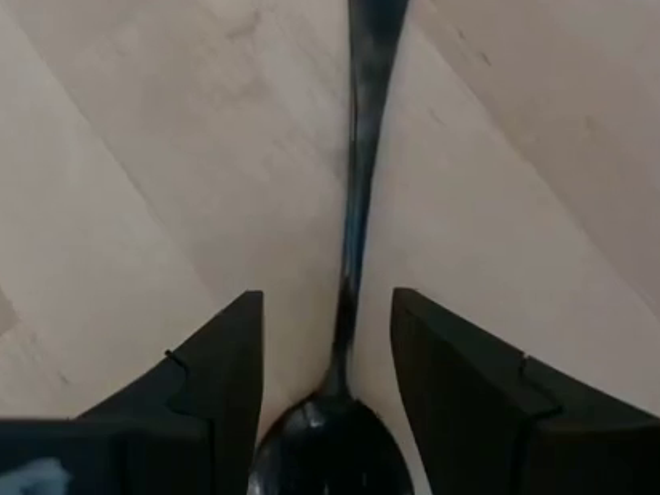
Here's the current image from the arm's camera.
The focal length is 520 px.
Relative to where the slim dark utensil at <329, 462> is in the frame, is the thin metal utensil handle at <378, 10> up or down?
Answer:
Up
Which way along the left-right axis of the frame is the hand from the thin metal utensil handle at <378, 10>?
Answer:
Left
